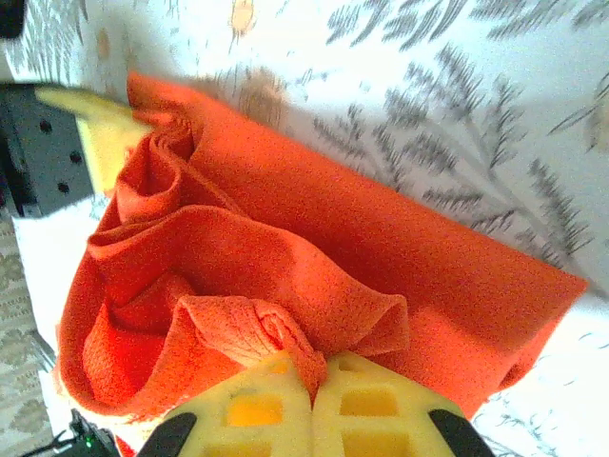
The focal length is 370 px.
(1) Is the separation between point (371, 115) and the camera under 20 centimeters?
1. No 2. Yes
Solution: 2
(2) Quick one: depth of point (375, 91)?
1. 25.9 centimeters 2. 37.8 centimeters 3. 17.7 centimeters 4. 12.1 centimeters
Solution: 4
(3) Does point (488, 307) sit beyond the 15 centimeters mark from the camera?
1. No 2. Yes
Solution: 1
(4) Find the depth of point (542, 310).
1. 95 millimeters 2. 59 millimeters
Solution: 1
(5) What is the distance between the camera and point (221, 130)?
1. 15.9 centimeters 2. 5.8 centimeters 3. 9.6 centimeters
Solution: 1
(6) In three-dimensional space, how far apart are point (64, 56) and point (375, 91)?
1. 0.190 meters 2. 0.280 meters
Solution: 2
